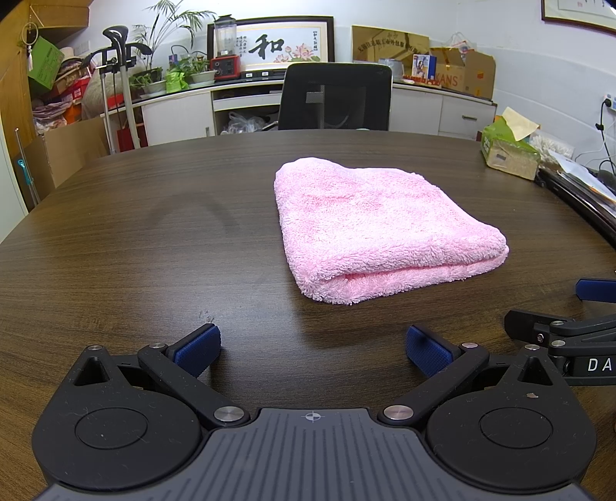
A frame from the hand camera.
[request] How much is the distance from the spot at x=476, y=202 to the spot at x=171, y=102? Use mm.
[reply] My estimate is 1465 mm.
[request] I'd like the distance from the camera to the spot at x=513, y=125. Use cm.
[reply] About 37.8 cm from the camera.
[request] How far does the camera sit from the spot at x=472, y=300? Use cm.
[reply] Close to 16.9 cm.
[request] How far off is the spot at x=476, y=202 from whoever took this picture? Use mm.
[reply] The camera is 282 mm from the spot at x=476, y=202.
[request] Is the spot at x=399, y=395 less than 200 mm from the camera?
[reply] Yes.
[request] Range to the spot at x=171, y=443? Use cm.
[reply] Roughly 4.7 cm.
